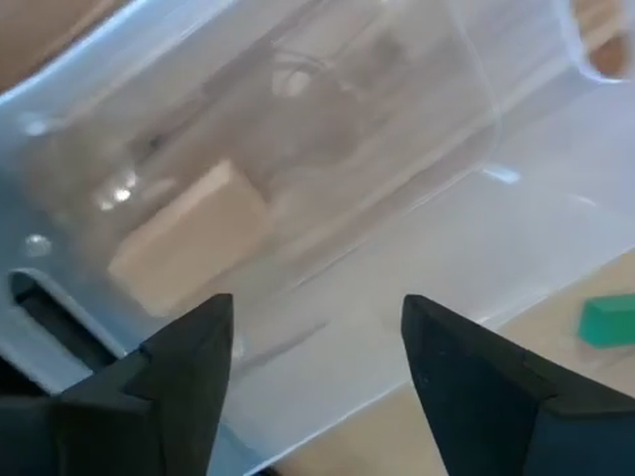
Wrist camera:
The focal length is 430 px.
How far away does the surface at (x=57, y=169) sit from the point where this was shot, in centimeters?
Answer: In camera coordinates, the surface at (x=57, y=169) has a depth of 17.2 cm.
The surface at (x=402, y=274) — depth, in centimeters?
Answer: The camera is separated from the surface at (x=402, y=274) by 22.5 cm.
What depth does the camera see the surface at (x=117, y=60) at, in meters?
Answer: The depth of the surface at (x=117, y=60) is 0.163 m.
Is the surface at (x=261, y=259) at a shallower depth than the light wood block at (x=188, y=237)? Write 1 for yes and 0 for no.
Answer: 0
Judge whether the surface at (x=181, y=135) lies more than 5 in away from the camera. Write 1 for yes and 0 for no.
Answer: 1
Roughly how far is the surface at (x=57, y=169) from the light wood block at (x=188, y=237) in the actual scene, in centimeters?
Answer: Measured point to point, the surface at (x=57, y=169) and the light wood block at (x=188, y=237) are 6.7 cm apart.
